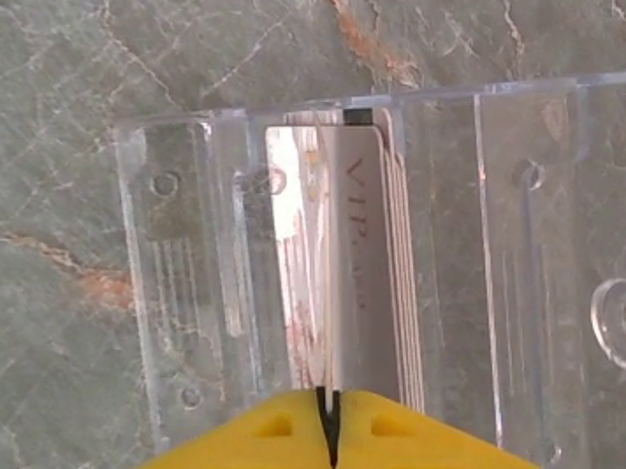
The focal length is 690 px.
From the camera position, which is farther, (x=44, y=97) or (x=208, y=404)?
(x=208, y=404)

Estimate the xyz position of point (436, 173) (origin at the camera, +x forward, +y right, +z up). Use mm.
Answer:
(209, 38, 19)

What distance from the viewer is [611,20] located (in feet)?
0.694

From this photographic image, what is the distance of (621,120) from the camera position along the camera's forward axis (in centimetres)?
21.9

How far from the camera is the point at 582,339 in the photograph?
23.1cm

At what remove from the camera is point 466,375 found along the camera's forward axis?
22.3 centimetres

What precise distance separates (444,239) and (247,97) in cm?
7.5

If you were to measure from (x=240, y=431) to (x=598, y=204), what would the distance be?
7.01 inches

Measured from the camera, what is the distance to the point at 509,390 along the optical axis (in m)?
0.228

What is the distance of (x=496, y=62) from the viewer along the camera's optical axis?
206 mm

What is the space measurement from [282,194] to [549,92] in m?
0.093

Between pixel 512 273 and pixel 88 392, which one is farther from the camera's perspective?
pixel 512 273

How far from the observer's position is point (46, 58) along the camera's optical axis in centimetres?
18.0

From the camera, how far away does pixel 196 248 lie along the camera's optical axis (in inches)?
7.76

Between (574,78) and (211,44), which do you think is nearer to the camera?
(211,44)

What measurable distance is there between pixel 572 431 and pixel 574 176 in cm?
8.7

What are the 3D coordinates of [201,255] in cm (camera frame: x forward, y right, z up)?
(19.8, -3.1, -0.6)

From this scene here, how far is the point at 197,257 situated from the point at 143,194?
0.023 meters

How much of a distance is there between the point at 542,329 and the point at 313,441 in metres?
0.167

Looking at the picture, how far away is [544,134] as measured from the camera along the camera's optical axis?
0.215 m

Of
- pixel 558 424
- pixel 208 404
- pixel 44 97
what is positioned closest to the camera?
pixel 44 97

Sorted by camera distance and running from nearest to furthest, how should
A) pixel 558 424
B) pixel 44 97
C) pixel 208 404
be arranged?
pixel 44 97 → pixel 208 404 → pixel 558 424

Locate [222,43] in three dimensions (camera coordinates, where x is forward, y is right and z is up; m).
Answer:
(0.188, -0.025, 0.053)
